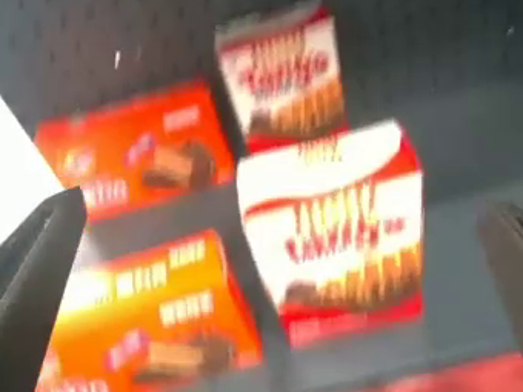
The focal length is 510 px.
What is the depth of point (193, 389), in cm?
36.2
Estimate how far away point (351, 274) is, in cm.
32.0
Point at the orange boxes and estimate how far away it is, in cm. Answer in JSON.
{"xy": [151, 317], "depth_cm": 31.4}
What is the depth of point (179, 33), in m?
0.45
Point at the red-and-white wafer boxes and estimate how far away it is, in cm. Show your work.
Pixel: (331, 240)
Opposite edges: (252, 253), (422, 215)
Apparent size = sqrt((422 - 252)^2 + (253 - 215)^2) = 174 px
Real size ≈ 10.2 cm
Distance = focal length * real size / apparent size = 510 * 10.2 / 174 = 29.9 cm
